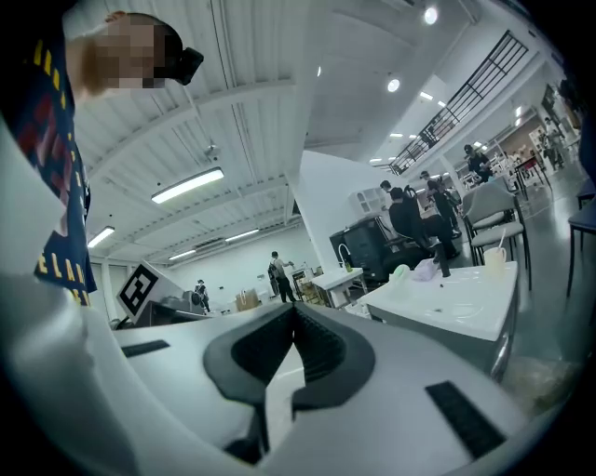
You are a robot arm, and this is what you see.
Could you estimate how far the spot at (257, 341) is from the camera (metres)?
0.07 metres.
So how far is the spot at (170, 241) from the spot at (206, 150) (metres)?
3.93 metres.
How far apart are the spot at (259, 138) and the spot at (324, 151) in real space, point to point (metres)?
5.85 metres.
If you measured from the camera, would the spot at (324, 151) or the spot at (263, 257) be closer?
The spot at (263, 257).
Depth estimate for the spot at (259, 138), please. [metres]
1.71 metres.
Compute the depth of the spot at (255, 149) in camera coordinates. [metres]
1.89 metres.
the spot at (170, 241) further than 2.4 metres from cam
Yes.
